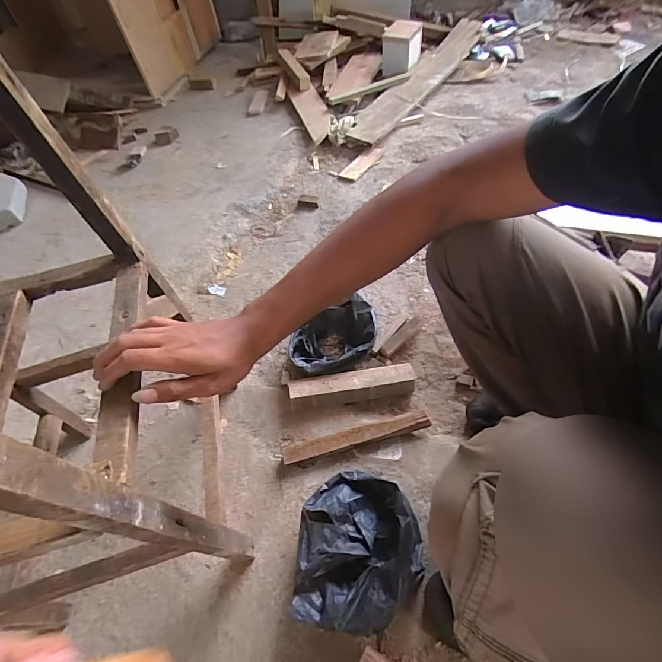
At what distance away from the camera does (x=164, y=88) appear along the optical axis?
1.648m

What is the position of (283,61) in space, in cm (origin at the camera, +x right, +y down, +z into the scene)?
(-19.2, -108.1, 155.4)

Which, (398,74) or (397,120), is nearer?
(397,120)

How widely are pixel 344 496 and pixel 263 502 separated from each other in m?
0.149

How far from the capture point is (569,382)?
41.5 centimetres

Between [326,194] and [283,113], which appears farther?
[283,113]

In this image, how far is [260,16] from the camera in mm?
1604

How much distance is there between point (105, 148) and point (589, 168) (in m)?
1.599

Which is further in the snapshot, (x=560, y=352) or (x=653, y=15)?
(x=653, y=15)

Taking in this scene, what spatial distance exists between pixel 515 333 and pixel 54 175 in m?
0.500

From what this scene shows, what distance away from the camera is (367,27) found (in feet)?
5.307

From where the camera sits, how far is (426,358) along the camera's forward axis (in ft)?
2.600

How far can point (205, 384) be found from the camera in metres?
0.371

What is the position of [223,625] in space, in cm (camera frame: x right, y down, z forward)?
(-15.4, 42.3, 55.5)

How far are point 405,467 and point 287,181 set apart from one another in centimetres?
90.6

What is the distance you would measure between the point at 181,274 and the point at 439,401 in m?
0.680

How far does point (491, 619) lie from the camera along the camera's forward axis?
20.0 cm

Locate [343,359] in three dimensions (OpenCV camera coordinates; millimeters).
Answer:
(24, 54, 740)

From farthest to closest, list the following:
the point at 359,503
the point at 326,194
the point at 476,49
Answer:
1. the point at 476,49
2. the point at 326,194
3. the point at 359,503

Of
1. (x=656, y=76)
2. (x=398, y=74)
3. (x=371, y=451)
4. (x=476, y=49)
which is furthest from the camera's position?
(x=476, y=49)

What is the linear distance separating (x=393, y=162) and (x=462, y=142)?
0.257m

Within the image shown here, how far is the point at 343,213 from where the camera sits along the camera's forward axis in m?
1.093

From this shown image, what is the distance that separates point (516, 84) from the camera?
1425 millimetres
